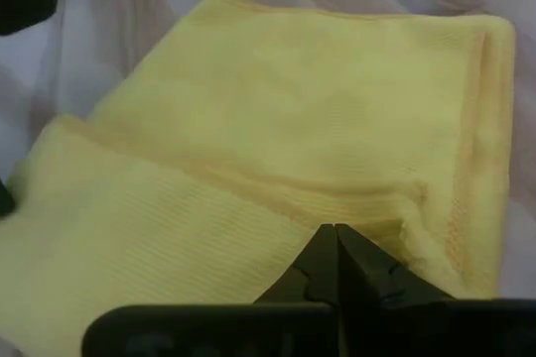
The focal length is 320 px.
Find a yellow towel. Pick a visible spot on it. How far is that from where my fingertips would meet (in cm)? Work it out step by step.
Where the fingertips would meet: pixel (332, 234), depth ≈ 10.9 cm
Yellow towel: pixel (295, 119), depth ≈ 15.3 cm
Ahead = object depth - fingertip depth = 15.3 - 10.9 = 4.4 cm
Right of the fingertips ≈ -1.3 cm
Down from the fingertips ≈ -4.7 cm
Total distance = √(ahead² + right² + down²) = √(4.4² + (-1.3)² + (-4.7)²) = 6.6 cm
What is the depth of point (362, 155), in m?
0.136
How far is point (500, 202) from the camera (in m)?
0.117
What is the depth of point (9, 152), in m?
0.178
